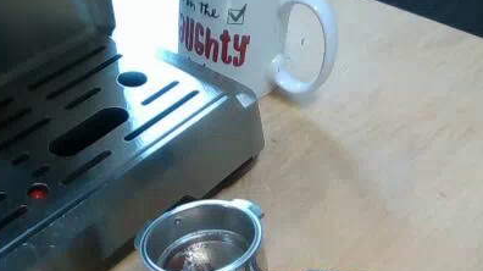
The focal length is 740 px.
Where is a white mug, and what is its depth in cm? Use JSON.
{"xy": [237, 10], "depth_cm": 49.6}
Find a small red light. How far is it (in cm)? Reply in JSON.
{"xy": [38, 193], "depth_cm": 38.7}
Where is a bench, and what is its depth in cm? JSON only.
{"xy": [403, 151], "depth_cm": 51.6}
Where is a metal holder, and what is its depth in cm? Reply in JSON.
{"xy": [201, 260], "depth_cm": 37.7}
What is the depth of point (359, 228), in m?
0.46
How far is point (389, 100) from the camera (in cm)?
56.1
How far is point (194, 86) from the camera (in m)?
0.46
